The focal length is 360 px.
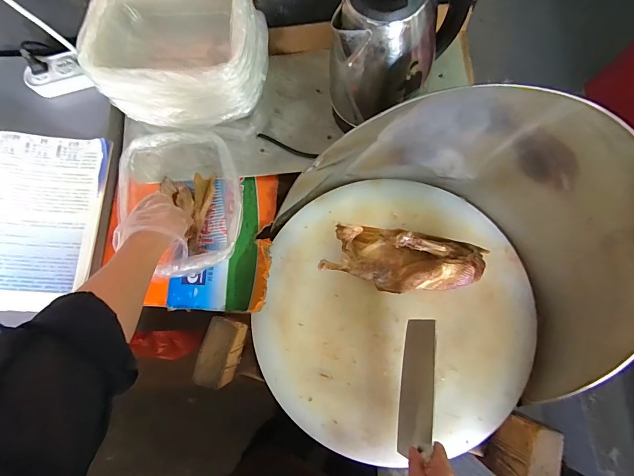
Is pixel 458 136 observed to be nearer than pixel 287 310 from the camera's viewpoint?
Yes

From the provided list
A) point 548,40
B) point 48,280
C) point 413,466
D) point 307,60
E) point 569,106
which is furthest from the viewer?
point 548,40

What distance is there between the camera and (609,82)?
134.9 cm

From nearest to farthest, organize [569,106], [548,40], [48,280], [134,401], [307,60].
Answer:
[569,106] → [48,280] → [307,60] → [134,401] → [548,40]

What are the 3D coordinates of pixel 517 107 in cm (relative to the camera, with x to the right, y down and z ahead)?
(23.6, -15.2, 43.8)

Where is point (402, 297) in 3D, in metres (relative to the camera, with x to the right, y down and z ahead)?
(0.148, 0.105, 0.624)

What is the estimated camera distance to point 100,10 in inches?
20.42

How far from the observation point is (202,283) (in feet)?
1.95

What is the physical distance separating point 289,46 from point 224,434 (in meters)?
1.32

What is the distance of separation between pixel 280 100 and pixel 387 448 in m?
0.62

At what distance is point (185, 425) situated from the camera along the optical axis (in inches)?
54.26

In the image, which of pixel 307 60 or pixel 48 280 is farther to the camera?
pixel 307 60

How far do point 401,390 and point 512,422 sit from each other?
17.4cm

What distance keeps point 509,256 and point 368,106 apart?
1.154 ft

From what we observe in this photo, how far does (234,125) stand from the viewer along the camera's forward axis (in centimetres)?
62.0

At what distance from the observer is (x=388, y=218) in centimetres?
65.5

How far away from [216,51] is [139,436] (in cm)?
144.1

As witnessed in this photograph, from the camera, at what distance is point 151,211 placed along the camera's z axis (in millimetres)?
501

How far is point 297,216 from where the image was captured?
2.181 ft

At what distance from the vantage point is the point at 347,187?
2.211ft

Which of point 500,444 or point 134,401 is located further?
point 134,401

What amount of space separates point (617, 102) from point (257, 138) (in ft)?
4.52

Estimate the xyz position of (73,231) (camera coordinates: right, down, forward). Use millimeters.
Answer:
(-400, -10, 583)
